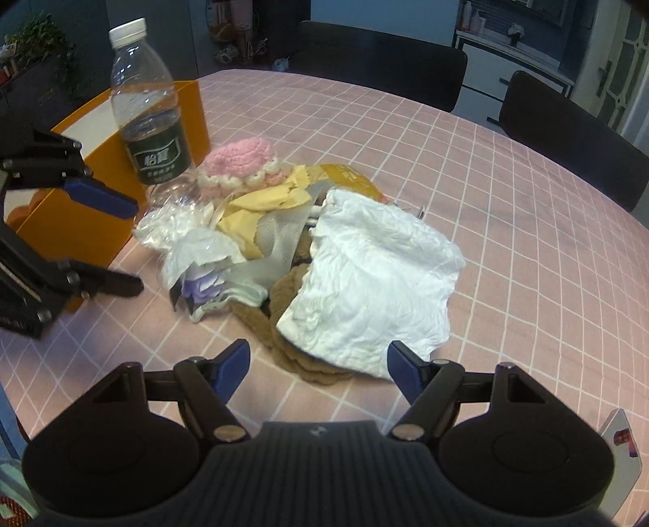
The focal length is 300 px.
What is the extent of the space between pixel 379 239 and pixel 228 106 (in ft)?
1.497

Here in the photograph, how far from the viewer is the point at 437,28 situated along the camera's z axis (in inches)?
45.73

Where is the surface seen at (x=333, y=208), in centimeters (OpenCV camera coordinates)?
(0.7, -4.8, 21.7)

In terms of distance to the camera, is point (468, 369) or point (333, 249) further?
point (468, 369)

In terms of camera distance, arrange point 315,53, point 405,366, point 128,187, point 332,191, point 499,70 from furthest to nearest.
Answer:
point 499,70 → point 315,53 → point 128,187 → point 332,191 → point 405,366

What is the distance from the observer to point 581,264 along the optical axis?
0.982 ft

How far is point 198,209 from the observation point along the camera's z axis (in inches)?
10.29

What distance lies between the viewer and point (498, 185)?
37.7 cm

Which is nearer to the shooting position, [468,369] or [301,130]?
[468,369]

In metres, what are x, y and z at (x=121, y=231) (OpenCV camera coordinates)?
(-0.224, -0.047, 0.282)

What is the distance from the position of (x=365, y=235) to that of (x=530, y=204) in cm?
31.1

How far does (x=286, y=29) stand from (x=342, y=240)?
125.97 inches

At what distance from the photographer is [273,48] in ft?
7.612

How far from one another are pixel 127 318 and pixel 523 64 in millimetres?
1972

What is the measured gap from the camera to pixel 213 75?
61.5 cm

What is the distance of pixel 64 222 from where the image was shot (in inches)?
8.00

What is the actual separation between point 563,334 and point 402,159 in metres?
0.305

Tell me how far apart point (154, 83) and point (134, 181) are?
0.121 m

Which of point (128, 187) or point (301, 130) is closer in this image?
point (128, 187)

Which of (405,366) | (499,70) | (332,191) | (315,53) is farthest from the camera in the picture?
(499,70)

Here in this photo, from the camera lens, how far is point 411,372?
0.104m

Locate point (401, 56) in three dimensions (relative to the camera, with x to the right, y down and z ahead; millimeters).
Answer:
(166, -464, 514)

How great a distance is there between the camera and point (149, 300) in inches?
10.09
